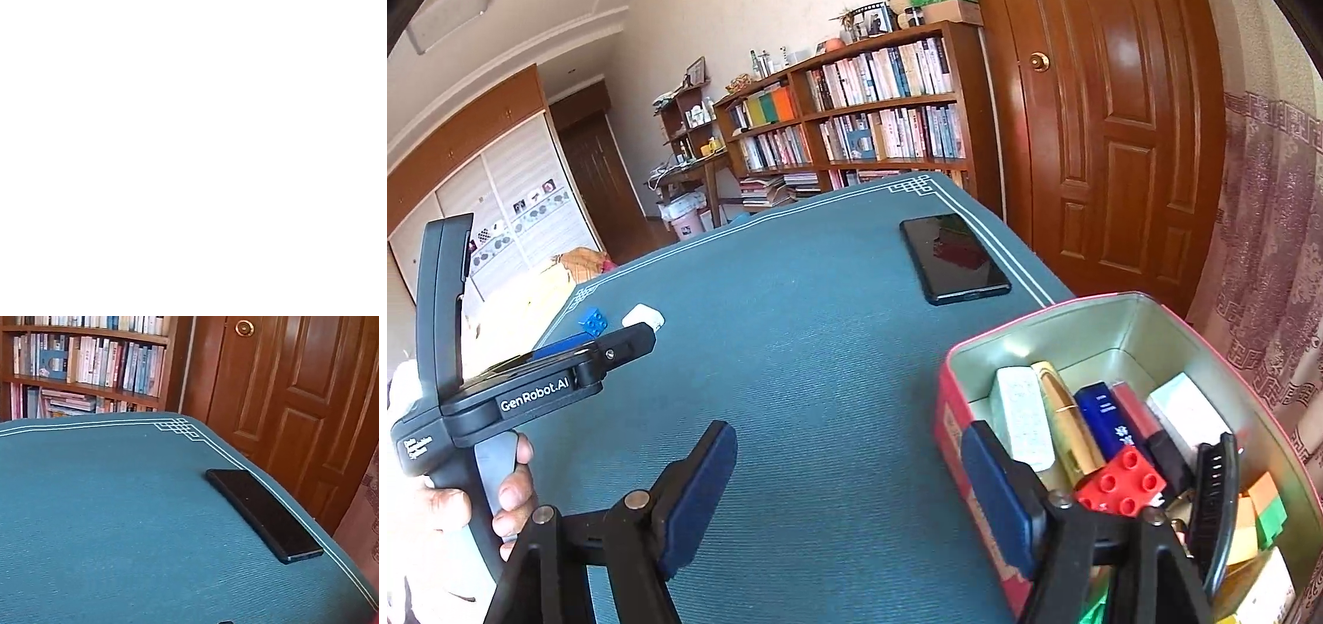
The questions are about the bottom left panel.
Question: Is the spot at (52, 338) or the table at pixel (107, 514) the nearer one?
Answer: table at pixel (107, 514)

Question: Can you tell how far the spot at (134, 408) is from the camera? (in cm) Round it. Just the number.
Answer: 135

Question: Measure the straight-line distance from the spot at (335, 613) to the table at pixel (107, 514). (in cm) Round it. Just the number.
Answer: 25

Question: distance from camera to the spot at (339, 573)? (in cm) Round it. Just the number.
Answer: 34

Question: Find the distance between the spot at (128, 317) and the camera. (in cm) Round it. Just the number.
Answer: 121

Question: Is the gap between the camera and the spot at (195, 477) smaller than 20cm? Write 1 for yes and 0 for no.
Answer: 0

